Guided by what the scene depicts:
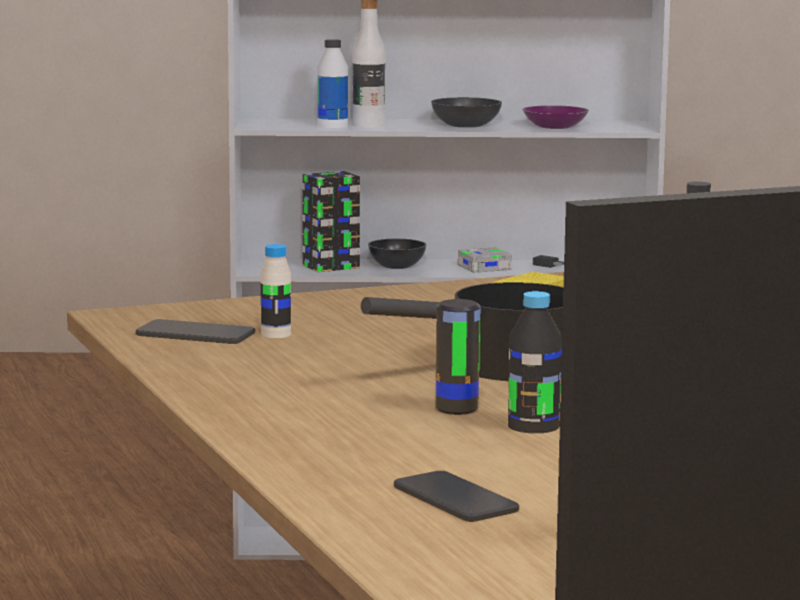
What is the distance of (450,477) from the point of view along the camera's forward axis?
2198 millimetres

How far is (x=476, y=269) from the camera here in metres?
3.776

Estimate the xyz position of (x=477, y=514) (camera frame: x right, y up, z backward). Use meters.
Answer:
(0.079, -0.220, -2.081)

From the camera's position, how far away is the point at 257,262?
385.1cm

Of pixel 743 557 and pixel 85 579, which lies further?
pixel 85 579

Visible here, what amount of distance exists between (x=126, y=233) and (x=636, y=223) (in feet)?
13.053

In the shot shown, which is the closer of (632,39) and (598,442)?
(598,442)

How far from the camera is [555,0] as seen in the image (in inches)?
148.98

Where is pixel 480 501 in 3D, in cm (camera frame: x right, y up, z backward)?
(8.4, -21.0, -211.9)

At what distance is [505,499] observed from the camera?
2.126 metres

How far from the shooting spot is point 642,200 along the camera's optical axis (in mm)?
1430

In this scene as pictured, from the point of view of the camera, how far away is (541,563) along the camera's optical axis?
196.4cm

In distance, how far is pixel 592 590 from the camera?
1.477 metres

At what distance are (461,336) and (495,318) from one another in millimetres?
172

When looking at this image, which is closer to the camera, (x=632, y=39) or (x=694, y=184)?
(x=694, y=184)

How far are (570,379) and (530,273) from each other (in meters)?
1.693

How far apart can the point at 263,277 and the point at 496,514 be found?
2.696ft

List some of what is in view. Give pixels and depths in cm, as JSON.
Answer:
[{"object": "bottle", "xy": [534, 369], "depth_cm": 237.3}, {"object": "can", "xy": [457, 356], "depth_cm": 244.4}]
